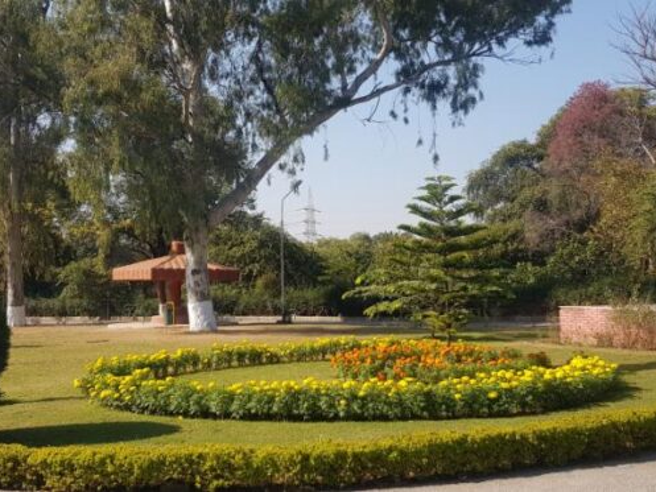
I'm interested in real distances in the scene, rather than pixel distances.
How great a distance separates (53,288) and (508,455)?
46.0 metres

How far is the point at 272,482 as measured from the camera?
6987mm

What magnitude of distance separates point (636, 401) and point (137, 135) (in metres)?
18.4

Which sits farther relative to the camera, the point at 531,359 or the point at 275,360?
the point at 275,360

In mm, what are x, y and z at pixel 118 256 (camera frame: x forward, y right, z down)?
(45236, -11724, 591)

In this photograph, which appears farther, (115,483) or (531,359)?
(531,359)

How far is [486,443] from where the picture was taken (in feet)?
24.1

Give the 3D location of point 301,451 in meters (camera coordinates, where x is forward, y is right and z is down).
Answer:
(7.00, -0.23, 1.77)

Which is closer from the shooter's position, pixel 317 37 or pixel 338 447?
pixel 338 447

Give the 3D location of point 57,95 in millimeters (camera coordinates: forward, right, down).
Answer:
(27711, -9275, -5156)

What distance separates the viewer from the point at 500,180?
159ft

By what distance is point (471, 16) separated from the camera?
29145mm

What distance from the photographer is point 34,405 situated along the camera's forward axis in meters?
11.4

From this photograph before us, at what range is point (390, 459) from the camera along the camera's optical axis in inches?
279

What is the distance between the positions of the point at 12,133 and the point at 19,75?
3.42 m

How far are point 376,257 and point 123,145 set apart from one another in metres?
15.9

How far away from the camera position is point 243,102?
92.7ft

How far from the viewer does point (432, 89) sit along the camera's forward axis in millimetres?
30711

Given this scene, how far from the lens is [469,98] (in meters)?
30.5

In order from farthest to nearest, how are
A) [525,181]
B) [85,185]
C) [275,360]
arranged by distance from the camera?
[525,181], [85,185], [275,360]

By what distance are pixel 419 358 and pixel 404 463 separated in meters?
5.74

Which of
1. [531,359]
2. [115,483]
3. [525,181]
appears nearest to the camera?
[115,483]

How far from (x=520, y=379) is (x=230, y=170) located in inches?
732
